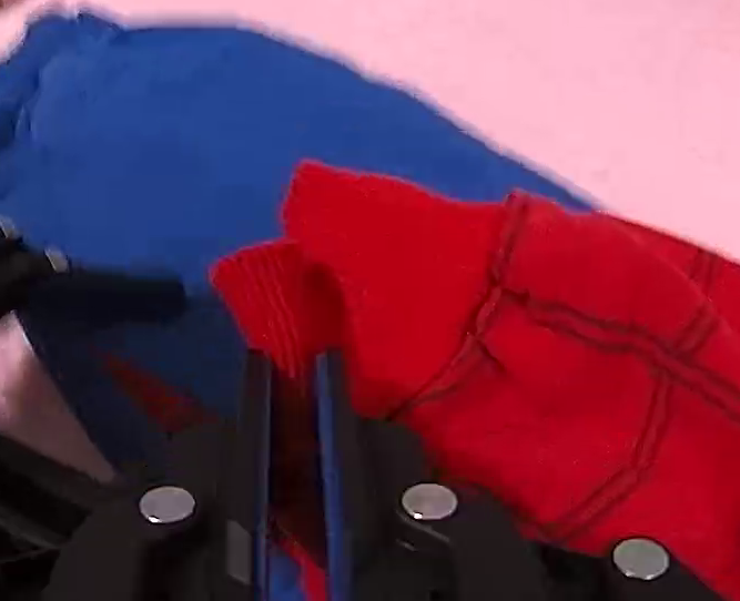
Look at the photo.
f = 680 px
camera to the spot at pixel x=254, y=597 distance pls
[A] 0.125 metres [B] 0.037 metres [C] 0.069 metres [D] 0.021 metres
C

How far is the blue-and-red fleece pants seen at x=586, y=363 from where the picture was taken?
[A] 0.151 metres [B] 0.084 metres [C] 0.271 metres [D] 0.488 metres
A

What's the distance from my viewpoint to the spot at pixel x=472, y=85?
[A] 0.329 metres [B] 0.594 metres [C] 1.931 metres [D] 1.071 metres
A

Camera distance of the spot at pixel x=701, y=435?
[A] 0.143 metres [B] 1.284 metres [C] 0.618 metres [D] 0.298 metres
A

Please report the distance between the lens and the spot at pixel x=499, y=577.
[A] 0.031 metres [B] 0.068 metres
B

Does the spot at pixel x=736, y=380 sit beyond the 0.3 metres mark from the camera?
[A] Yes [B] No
B

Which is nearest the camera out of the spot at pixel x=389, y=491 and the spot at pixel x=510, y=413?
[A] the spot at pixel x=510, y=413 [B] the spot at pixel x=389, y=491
B

